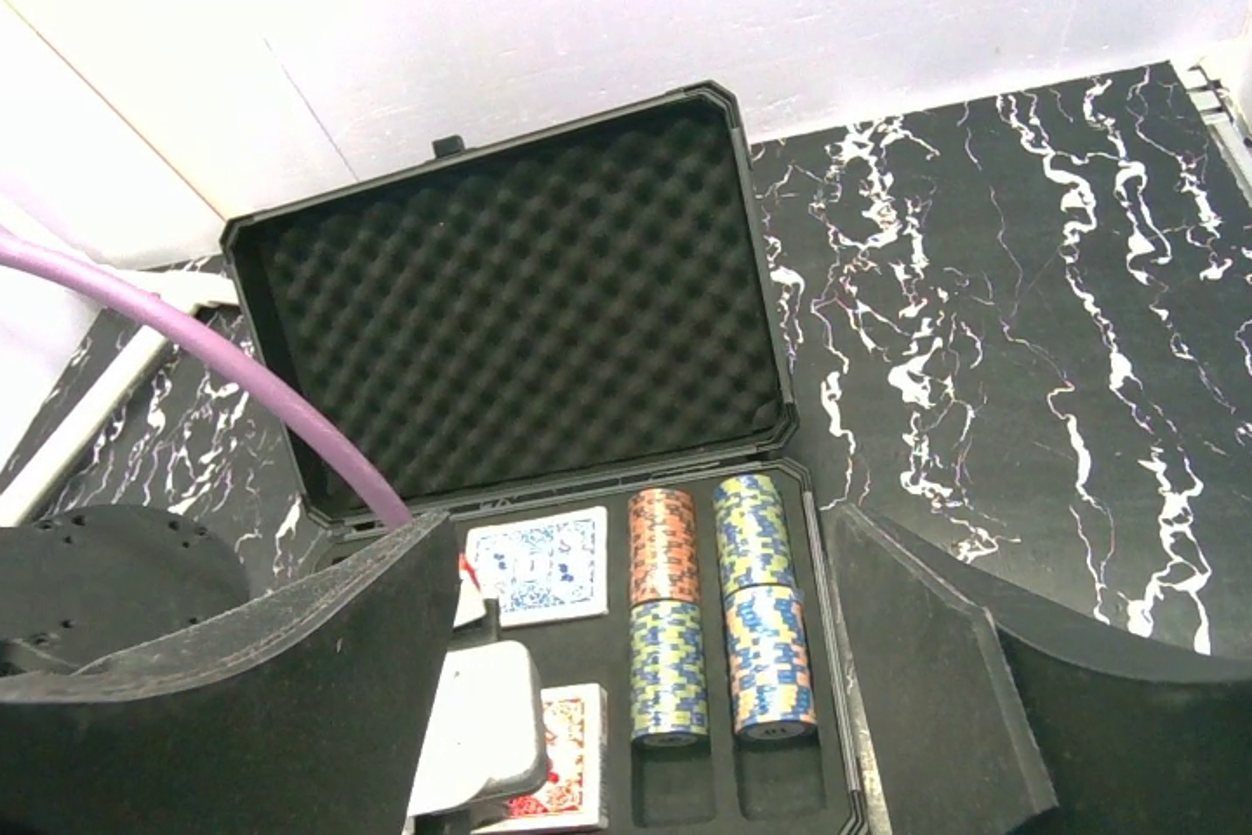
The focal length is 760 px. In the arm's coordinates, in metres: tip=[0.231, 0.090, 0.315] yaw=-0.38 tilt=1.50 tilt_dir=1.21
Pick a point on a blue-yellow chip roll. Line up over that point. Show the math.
Blue-yellow chip roll: pixel (668, 674)
Where the gripper would land: (812, 777)
Gap right in the picture ≈ -0.062 m
Gap up in the picture ≈ 0.046 m
Picture right, in the arm's axes = (cos(yaw), sin(yaw)) = (cos(-0.38), sin(-0.38)) = (0.929, -0.371)
Picture up, in the arm's axes = (-sin(yaw), cos(yaw)) = (0.371, 0.929)
Move = gap right * picture right + gap up * picture up = -0.062 * (0.929, -0.371) + 0.046 * (0.371, 0.929) = (-0.041, 0.066) m
Goal = tip + move = (0.231, 0.090) + (-0.041, 0.066) = (0.190, 0.156) m
Distance to move = sqrt((-0.041)^2 + 0.066^2) = 0.078 m
Lined up to begin with (within 0.02 m)? 0.078 >= 0.02, so no
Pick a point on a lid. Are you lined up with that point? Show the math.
Lid: pixel (505, 303)
Where the gripper would land: (812, 777)
Gap right in the picture ≈ -0.146 m
Gap up in the picture ≈ 0.270 m
Picture right, in the arm's axes = (cos(yaw), sin(yaw)) = (cos(-0.38), sin(-0.38)) = (0.929, -0.371)
Picture up, in the arm's axes = (-sin(yaw), cos(yaw)) = (0.371, 0.929)
Move = gap right * picture right + gap up * picture up = -0.146 * (0.929, -0.371) + 0.270 * (0.371, 0.929) = (-0.035, 0.305) m
Goal = tip + move = (0.231, 0.090) + (-0.035, 0.305) = (0.196, 0.395) m
Distance to move = sqrt((-0.035)^2 + 0.305^2) = 0.307 m
Lined up (within 0.02 m)? 0.307 >= 0.02, so no
